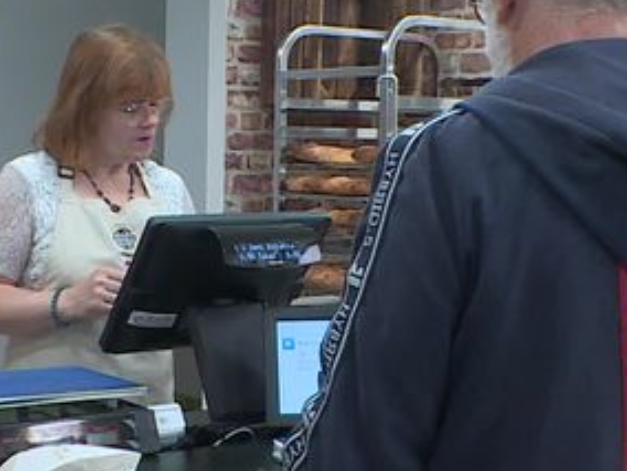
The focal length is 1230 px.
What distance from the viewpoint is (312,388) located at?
2006 mm

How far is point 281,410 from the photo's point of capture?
1.98 metres

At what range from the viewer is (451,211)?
1216mm

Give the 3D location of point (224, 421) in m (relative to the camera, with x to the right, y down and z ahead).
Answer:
(-0.15, 0.32, 2.09)

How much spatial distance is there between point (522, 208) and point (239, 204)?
12.2 feet

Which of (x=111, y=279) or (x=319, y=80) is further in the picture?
(x=319, y=80)

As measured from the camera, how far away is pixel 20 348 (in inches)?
102

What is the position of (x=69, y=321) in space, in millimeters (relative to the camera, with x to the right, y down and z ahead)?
(-498, 176, 2480)

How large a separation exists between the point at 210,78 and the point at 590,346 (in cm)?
367

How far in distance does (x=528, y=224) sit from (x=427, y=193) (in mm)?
101

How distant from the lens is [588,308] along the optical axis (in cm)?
123

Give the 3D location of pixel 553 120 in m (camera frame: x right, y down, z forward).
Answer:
(0.23, -0.11, 1.22)

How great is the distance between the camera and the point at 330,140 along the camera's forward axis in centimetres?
472

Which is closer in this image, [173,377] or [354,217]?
[173,377]

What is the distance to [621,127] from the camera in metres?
1.22

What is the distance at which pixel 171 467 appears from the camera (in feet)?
6.11

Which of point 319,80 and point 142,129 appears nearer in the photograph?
point 142,129

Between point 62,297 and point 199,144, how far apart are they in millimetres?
2387

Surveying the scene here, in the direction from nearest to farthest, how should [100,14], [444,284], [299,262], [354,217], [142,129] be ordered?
[444,284] < [299,262] < [142,129] < [354,217] < [100,14]

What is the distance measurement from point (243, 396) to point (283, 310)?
227mm

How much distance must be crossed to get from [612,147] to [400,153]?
0.20 meters

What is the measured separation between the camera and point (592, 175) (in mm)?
1228

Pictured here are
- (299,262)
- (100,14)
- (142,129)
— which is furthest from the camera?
(100,14)
